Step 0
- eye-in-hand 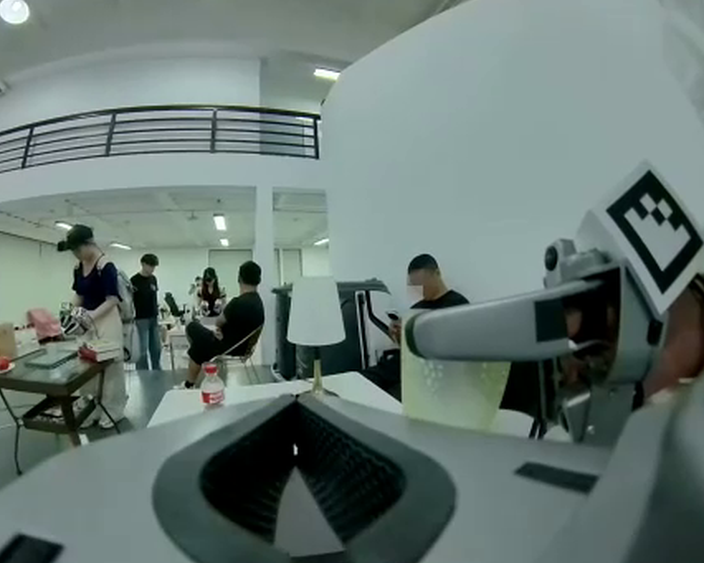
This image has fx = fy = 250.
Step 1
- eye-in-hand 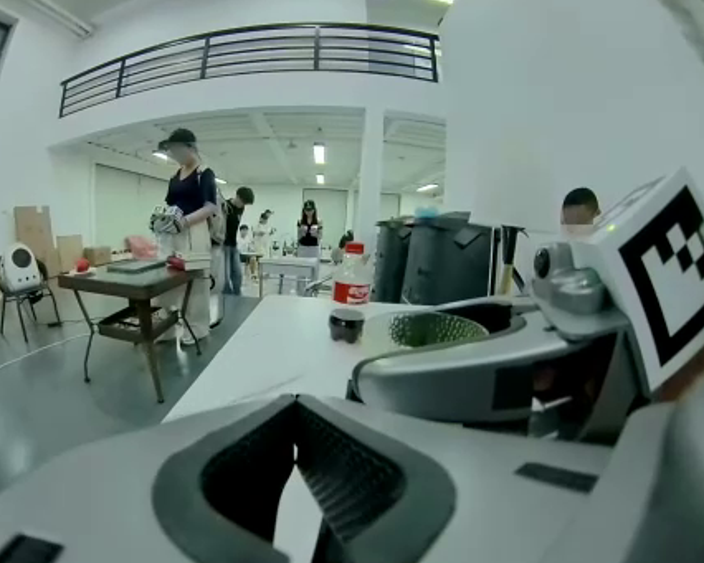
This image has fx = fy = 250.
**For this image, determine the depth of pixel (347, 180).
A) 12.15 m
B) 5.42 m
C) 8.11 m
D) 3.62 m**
B

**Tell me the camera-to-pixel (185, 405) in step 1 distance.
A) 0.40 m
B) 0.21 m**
B

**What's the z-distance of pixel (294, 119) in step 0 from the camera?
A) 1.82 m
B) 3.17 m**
B

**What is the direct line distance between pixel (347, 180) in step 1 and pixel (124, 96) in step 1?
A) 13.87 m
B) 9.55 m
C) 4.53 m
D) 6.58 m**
C

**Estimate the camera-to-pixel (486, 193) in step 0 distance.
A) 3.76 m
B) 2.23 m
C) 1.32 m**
C

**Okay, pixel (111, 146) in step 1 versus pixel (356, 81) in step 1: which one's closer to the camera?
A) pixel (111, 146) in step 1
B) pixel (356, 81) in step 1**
B

